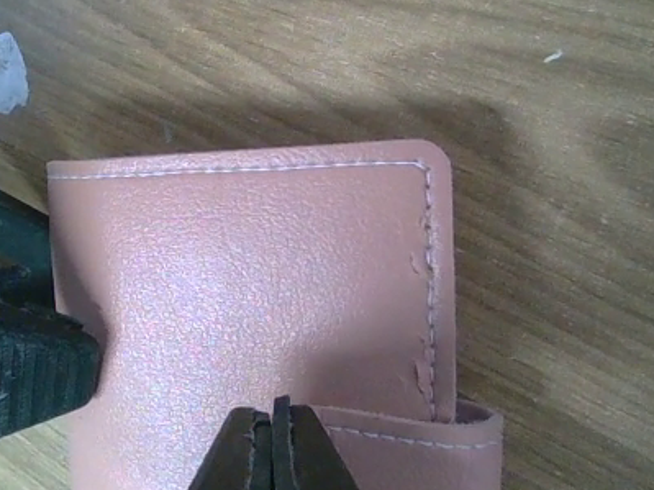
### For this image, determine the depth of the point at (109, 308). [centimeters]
Roughly 11.1 cm.

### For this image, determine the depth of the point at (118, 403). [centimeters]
Roughly 11.4 cm.

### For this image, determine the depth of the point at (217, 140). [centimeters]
Roughly 12.3 cm.

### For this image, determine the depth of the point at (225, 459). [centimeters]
Roughly 7.5 cm.

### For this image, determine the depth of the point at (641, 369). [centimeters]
Roughly 10.3 cm.

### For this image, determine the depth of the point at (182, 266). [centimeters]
Roughly 10.5 cm.

